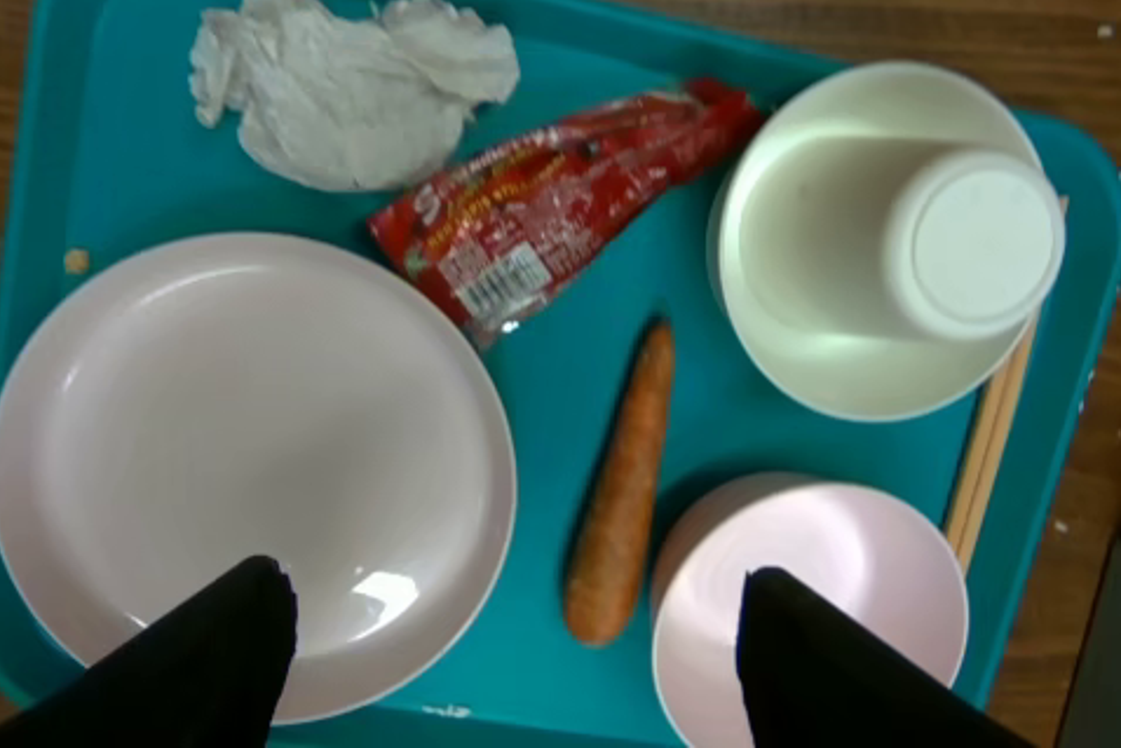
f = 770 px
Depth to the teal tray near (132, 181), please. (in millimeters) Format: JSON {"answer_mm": 271}
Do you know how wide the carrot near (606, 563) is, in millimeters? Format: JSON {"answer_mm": 22}
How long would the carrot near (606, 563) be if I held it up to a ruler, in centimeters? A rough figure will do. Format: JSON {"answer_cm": 12}
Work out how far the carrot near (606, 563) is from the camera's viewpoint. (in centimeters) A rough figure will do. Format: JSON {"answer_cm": 29}
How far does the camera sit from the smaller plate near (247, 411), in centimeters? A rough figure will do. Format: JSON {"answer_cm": 28}
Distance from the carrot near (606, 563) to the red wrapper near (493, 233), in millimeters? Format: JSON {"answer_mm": 130}
